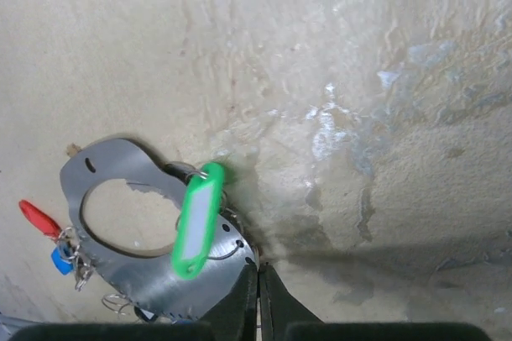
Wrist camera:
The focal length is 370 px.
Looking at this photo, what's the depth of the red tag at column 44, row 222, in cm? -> 27.6 centimetres.
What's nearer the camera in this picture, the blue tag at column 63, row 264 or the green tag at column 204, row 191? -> The green tag.
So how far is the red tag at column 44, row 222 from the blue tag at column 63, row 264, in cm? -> 3.8 centimetres.
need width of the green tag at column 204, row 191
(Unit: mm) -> 15 millimetres.
